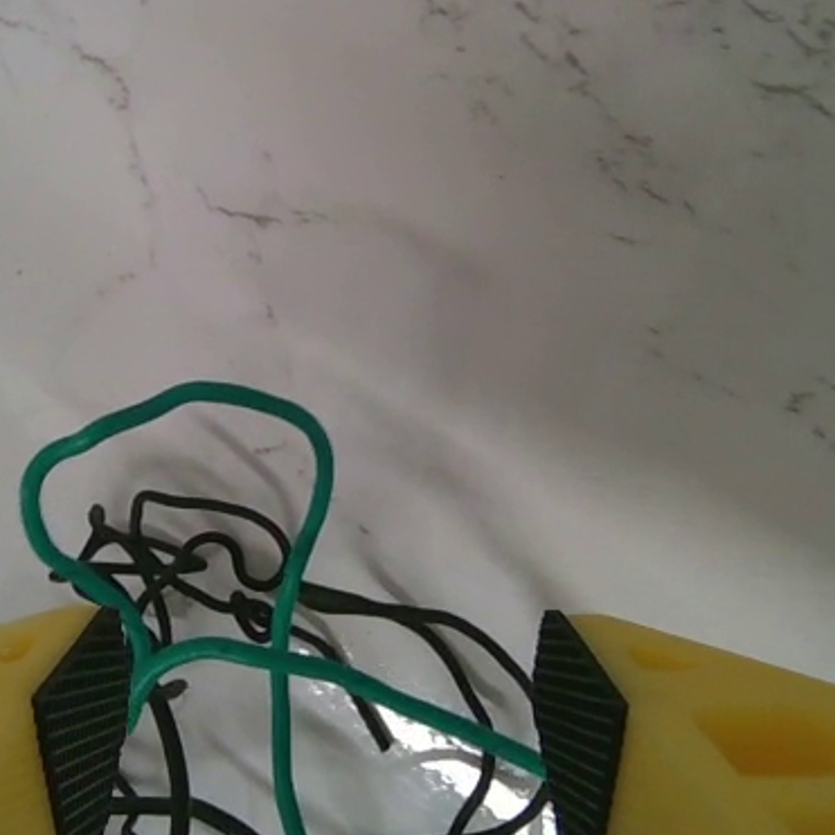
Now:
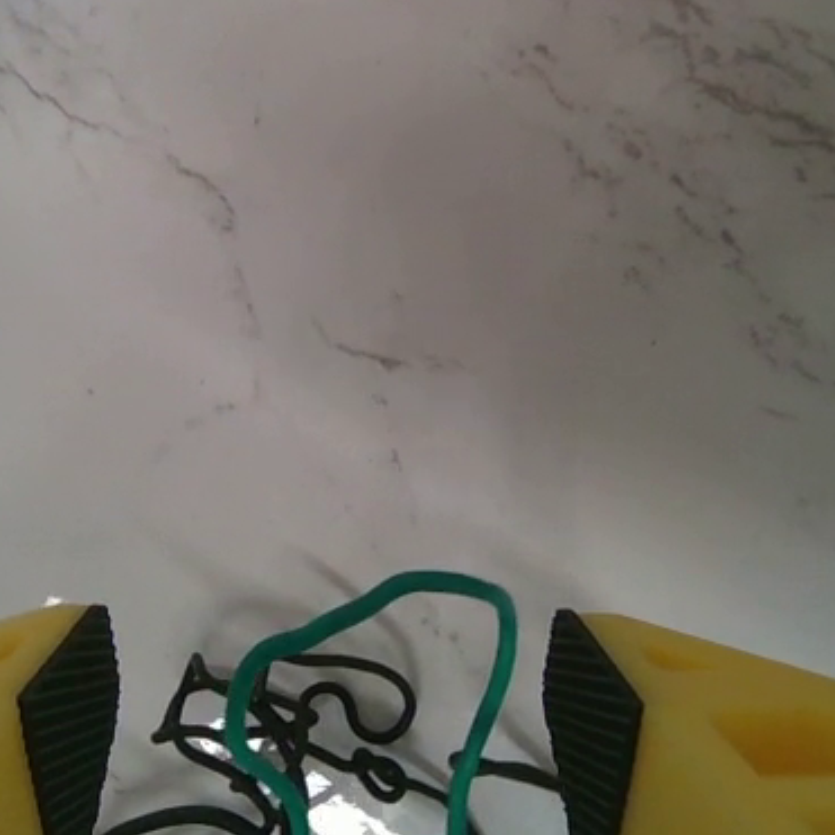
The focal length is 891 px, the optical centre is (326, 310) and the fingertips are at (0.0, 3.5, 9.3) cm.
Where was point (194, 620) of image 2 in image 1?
[107, 479]
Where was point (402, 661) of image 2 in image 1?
[281, 512]
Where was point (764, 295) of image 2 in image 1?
[610, 117]
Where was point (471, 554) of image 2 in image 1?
[338, 406]
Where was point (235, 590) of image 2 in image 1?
[142, 450]
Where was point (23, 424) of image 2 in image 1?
out of view
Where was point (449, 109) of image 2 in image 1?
out of view
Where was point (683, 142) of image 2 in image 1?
out of view
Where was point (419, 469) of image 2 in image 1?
[291, 323]
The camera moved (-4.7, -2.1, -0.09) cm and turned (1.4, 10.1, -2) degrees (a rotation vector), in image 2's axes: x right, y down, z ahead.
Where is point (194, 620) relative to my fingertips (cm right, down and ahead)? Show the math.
Match in image 1: (107, 479)
Lens distortion: small
Without the rotation = (107, 479) rotated by (-1.4, -10.1, 2) degrees = (-77, 502)
Parallax in x = -77 - 194 = -271 px
Pixels from centre = -77 - 326 = -403 px
Depth = (focal length × move right - pixels from centre × move ahead) / parallax = (891 × (-4.7) - (-403) × (-0.09)) / (-271) = (-4187.7 - 36.27) / (-271) = -4223.97 / (-271) = 15.6 cm
Right of the camera = (x - centre x) × depth / focal length = (194 - 326) × 15.6 / 891 = -2.3 cm
Down from the camera = (y - centre y) × depth / focal length = (620 - 310) × 15.6 / 891 = 5.4 cm
From the fingertips = (right, down, depth) - fingertips = (-2.3, 5.4, 15.6) - (0.0, 3.5, 9.3) = (-2.3, 1.9, 6.3) cm
If I closed now, would that point be between the fingertips? no
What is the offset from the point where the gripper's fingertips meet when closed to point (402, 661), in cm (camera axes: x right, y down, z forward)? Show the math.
Match in image 1: (281, 512)
Lens distortion: small
Without the rotation = (281, 512) rotated by (-1.4, -10.1, 2) degrees = (112, 536)
Parallax in x = 112 - 402 = -290 px
Pixels from centre = 112 - 326 = -214 px
Depth = (focal length × move right - pixels from centre × move ahead) / parallax = (891 × (-4.7) - (-214) × (-0.09)) / (-290) = (-4187.7 - 19.26) / (-290) = -4206.96 / (-290) = 14.5 cm
Right of the camera = (x - centre x) × depth / focal length = (402 - 326) × 14.5 / 891 = 1.2 cm
Down from the camera = (y - centre y) × depth / focal length = (661 - 310) × 14.5 / 891 = 5.7 cm
From the fingertips = (right, down, depth) - fingertips = (1.2, 5.7, 14.5) - (0.0, 3.5, 9.3) = (1.2, 2.2, 5.2) cm
If I closed now, would that point be between the fingertips? no
